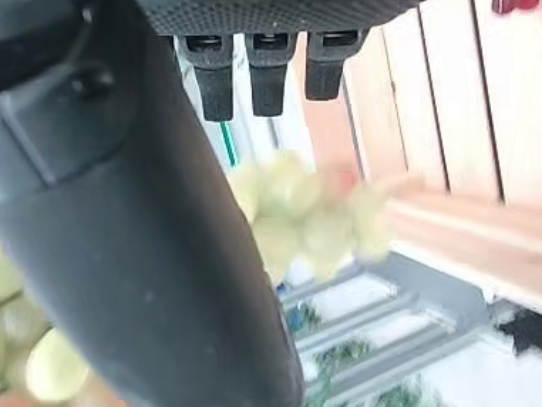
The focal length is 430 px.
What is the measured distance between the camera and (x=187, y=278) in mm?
82

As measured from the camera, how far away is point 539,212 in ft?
1.222

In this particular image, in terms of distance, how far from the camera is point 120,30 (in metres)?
0.059

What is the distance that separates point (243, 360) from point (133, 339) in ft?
0.086

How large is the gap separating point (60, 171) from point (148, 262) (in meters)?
0.023

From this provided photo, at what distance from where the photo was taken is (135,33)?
0.202ft

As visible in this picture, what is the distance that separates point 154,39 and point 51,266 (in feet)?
0.140

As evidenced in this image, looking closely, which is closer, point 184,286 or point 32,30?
point 32,30

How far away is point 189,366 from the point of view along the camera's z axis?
0.299 ft

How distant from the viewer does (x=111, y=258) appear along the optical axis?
0.073 m

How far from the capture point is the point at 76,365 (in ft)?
0.518

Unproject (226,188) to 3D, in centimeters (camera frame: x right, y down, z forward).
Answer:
(-0.9, -0.3, 8.9)

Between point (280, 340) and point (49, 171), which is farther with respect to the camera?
point (280, 340)

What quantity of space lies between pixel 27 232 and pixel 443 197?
434 mm

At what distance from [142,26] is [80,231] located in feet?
0.114

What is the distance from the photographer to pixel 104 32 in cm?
5.7

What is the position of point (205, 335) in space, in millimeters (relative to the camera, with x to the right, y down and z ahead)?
(-14, 27, 90)

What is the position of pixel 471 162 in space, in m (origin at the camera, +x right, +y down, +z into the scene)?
(0.187, -0.040, 0.434)

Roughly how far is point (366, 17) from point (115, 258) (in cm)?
6.8

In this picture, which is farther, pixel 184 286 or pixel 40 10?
pixel 184 286

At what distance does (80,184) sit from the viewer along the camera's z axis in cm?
6.4
